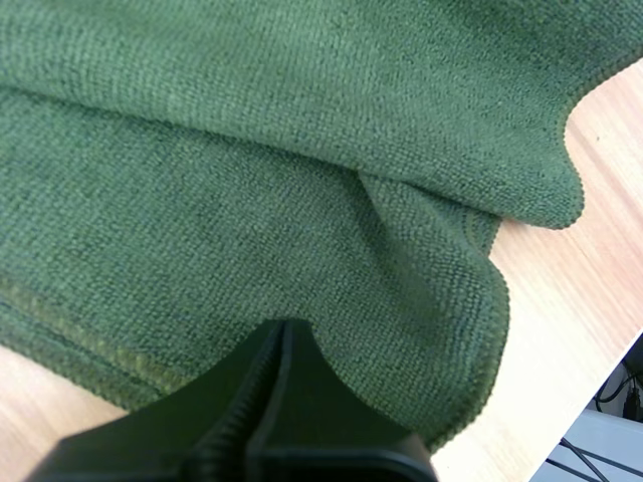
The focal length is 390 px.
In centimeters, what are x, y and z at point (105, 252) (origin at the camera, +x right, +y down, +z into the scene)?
(-6.4, 0.4, 11.2)

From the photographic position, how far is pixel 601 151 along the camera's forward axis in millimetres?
177

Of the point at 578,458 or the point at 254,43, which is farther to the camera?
the point at 578,458

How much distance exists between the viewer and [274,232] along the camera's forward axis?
0.12m

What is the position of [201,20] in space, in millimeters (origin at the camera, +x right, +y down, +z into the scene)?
(-41, -71, 126)

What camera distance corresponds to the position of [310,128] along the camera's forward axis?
0.399 ft

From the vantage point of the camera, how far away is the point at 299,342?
99 mm

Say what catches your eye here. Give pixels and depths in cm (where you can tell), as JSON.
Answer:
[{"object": "single wedge", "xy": [281, 326], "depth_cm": 11.0}, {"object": "towel", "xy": [300, 151]}]

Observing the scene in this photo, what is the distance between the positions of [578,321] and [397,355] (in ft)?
0.29

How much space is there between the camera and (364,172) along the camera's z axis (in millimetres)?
129

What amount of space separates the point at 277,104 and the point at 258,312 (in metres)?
0.06

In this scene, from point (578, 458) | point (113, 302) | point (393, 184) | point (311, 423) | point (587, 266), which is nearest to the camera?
point (311, 423)

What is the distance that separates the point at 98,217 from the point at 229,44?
0.221 feet

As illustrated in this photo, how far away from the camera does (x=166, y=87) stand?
11.4cm

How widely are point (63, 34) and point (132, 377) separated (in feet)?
0.32

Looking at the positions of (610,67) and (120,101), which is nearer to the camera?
(120,101)

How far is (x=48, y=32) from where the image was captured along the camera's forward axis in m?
0.11

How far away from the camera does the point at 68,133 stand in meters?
0.12
